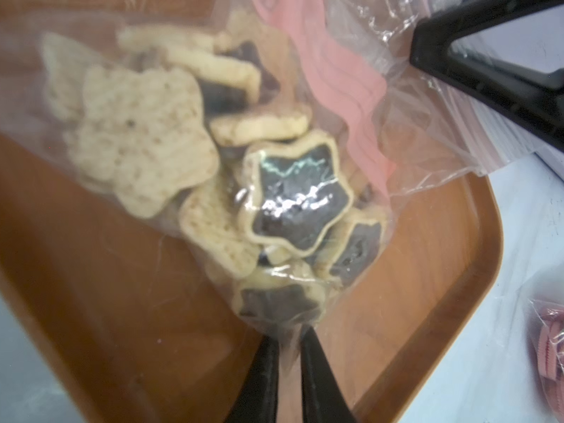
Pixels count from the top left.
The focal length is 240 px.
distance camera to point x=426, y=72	10.1 cm.
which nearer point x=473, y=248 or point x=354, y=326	Point x=354, y=326.
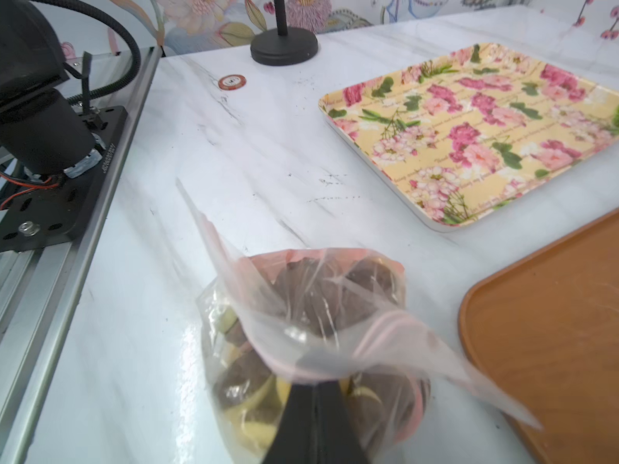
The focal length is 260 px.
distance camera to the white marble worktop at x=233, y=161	27.1 cm.
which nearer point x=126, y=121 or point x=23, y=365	Point x=23, y=365.
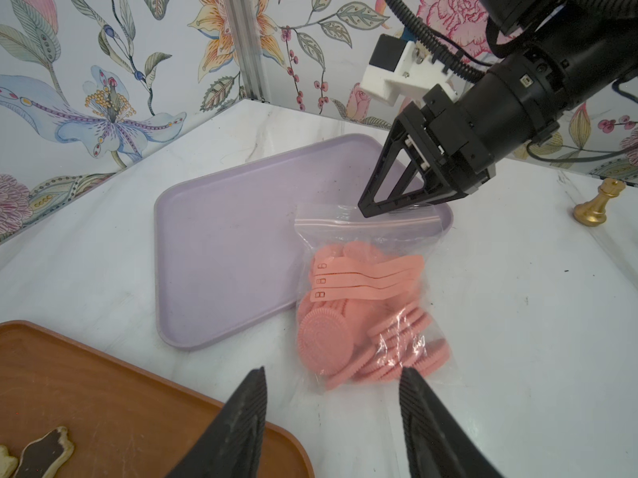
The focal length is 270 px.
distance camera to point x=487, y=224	29.0 cm.
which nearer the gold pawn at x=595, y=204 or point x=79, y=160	The gold pawn at x=595, y=204.
